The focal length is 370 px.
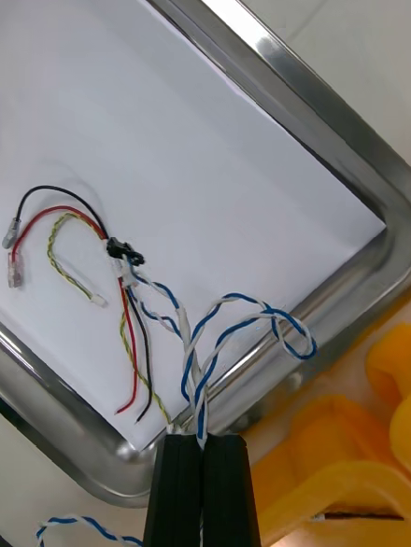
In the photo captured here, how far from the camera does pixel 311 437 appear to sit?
212 millimetres

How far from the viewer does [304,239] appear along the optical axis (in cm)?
20.4

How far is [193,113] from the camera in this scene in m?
0.20

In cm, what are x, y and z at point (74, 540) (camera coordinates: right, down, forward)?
(-10.3, 21.0, 28.8)

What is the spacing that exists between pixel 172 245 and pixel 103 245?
43 millimetres

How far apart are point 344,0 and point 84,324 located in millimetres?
230

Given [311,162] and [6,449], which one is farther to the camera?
[6,449]

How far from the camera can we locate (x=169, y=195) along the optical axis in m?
0.21

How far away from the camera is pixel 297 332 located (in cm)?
20.9

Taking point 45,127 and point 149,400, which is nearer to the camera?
point 45,127

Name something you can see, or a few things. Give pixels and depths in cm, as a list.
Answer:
- small black plug (120, 245): 22.1 cm

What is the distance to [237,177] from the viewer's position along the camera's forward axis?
202 mm

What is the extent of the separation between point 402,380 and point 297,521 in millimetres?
85

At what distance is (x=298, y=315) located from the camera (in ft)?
0.70

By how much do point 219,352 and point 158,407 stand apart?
2.30 inches

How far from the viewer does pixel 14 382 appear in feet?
0.77

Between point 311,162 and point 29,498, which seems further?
point 29,498

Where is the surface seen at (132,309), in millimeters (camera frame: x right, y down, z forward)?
(-46, 22, 230)
